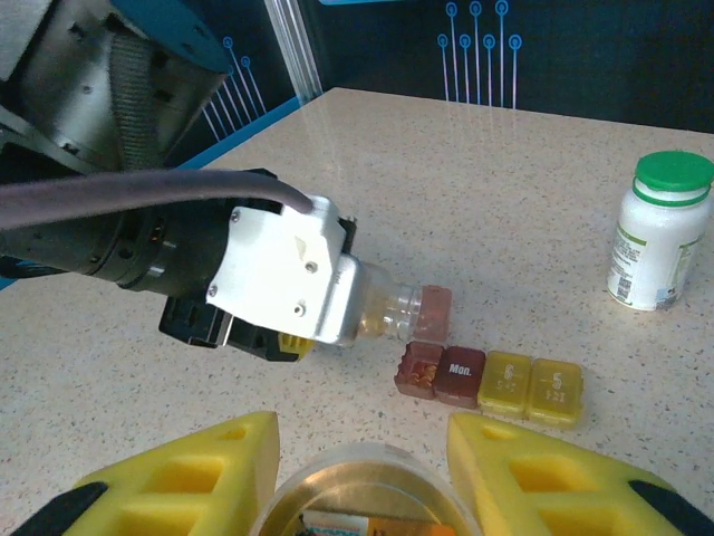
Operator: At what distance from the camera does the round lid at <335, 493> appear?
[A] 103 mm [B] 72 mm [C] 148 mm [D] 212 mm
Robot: B
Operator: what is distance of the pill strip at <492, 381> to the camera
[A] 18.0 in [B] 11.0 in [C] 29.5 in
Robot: B
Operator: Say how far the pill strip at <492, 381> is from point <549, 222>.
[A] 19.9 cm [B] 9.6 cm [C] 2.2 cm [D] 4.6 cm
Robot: A
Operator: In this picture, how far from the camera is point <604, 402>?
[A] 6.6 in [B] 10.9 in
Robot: B
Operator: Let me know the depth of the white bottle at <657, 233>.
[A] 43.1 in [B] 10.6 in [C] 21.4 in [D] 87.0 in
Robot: B
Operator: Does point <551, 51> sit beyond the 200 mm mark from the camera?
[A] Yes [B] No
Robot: A
